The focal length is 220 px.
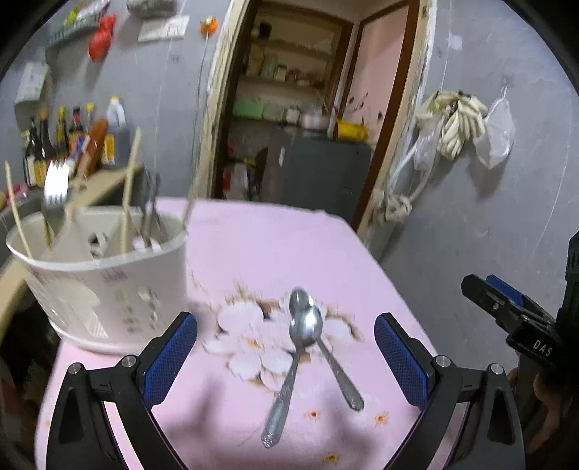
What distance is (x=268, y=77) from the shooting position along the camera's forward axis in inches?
57.38

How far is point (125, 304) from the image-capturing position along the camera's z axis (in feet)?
0.431

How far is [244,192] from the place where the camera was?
1.655 metres

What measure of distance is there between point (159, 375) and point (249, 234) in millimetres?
327

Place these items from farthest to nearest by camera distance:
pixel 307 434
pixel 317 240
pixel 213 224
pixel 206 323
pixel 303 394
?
pixel 317 240 → pixel 213 224 → pixel 206 323 → pixel 303 394 → pixel 307 434

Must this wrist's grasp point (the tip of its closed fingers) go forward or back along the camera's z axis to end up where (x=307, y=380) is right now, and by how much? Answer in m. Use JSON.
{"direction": "forward", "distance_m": 0.063}

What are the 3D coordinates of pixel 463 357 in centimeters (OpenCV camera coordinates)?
(57.7, 34.3, 48.9)

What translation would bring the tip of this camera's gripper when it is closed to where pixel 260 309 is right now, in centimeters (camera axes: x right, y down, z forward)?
(-3.0, 3.3, 12.4)

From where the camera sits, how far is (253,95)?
5.162 ft

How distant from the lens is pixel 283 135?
3.711 feet

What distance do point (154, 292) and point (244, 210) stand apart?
31.9 cm

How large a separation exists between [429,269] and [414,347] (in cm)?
80.9

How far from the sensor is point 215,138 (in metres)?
0.677

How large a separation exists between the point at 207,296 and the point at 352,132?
1257 mm

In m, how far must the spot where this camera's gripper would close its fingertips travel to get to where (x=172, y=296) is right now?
0.093

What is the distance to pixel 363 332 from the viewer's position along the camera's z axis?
0.266 meters

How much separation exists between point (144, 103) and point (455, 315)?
1251 mm

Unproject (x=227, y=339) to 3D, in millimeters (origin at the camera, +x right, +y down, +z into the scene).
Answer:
(-62, 92, 218)

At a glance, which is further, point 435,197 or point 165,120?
point 435,197

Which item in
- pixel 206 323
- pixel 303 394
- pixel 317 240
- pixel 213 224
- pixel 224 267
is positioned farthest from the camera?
pixel 317 240

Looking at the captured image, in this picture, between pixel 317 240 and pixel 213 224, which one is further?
pixel 317 240

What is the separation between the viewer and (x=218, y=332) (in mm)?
223

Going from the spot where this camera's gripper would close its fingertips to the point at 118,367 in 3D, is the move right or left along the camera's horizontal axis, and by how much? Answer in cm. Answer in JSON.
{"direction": "left", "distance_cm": 6.1}

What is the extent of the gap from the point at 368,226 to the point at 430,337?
1.787 ft

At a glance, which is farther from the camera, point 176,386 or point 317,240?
point 317,240

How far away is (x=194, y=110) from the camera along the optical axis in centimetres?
56.3

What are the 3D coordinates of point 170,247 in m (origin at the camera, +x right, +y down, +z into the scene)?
(-0.076, -0.003, 0.132)
